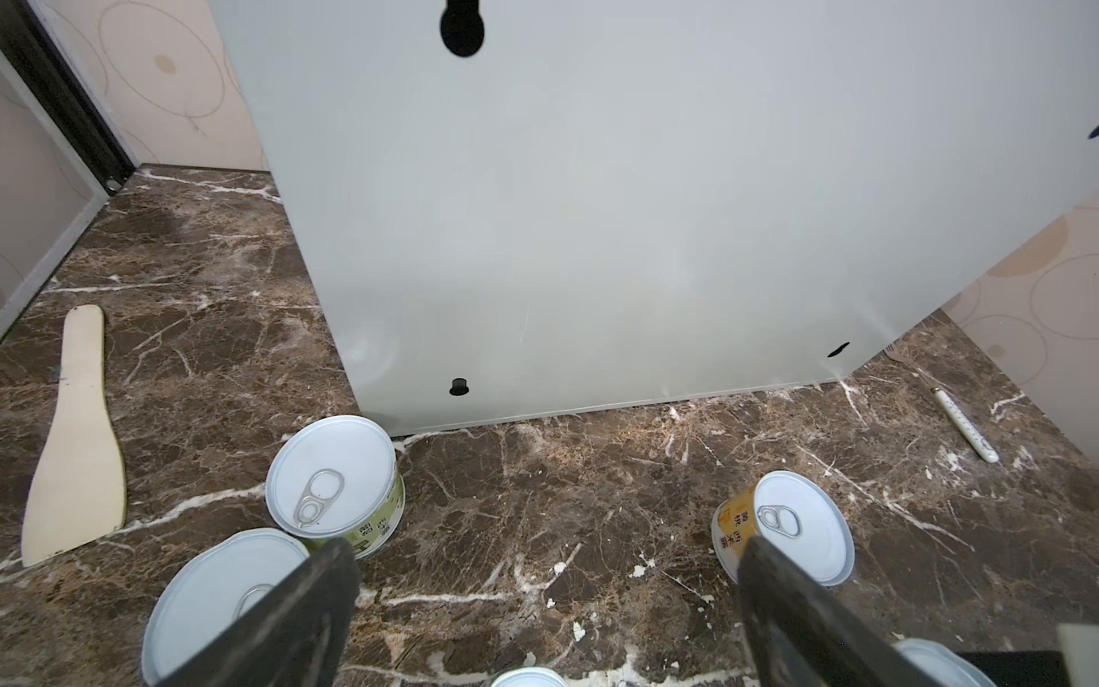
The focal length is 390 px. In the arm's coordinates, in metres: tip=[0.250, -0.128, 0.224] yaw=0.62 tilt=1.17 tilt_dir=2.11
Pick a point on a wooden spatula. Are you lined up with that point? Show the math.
Wooden spatula: pixel (97, 480)
Going straight down, the gripper lands at: (479, 642)
Offset right in the image ~ -0.276 m
Offset up in the image ~ 0.085 m
Image right, in the arm's axes = (cos(yaw), sin(yaw)) = (cos(0.62), sin(0.62)) = (0.814, 0.581)
Image up, in the arm's axes = (-sin(yaw), cos(yaw)) = (-0.581, 0.814)
Move = offset right * image right + offset up * image up = -0.276 * (0.814, 0.581) + 0.085 * (-0.581, 0.814) = (-0.274, -0.091) m
New position = tip + move = (0.250, -0.128) + (-0.274, -0.091) = (-0.024, -0.219) m
Distance to move = sqrt((-0.274)**2 + (-0.091)**2) = 0.289 m
Lined up (within 0.02 m)? 0.289 >= 0.02, so no
